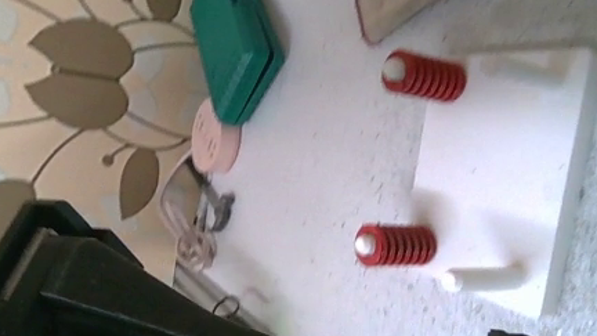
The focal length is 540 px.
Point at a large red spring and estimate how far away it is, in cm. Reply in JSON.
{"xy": [418, 75], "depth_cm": 35.0}
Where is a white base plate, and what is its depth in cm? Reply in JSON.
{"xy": [503, 151], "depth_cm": 34.0}
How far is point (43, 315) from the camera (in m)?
0.158
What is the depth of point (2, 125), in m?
0.701
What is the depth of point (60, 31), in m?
0.708
